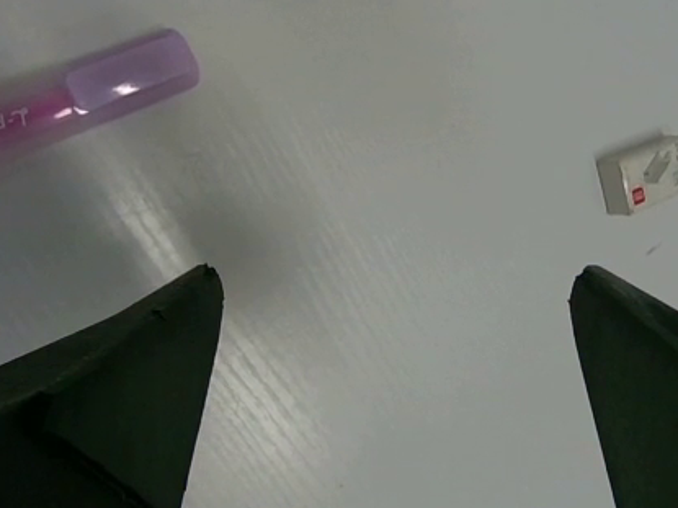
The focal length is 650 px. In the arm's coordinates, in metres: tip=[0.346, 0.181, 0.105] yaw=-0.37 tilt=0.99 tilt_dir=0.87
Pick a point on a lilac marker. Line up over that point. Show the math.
Lilac marker: at (144, 72)
Spot straight below the gripper: (261, 258)
Gap right in the image ≈ -0.048 m
Gap up in the image ≈ 0.067 m
Image right, in the arm's axes = (cos(yaw), sin(yaw)) = (cos(-0.37), sin(-0.37)) = (0.932, -0.362)
Image up, in the arm's axes = (-sin(yaw), cos(yaw)) = (0.362, 0.932)
Move = gap right × image right + gap up × image up = -0.048 × (0.932, -0.362) + 0.067 × (0.362, 0.932) = (-0.020, 0.080) m
New position = tip + move = (0.346, 0.181) + (-0.020, 0.080) = (0.326, 0.261) m
Length of the move = √((-0.020)² + 0.080²) = 0.082 m
Lined up before the move (within 0.02 m)? 0.082 ≥ 0.02, so no
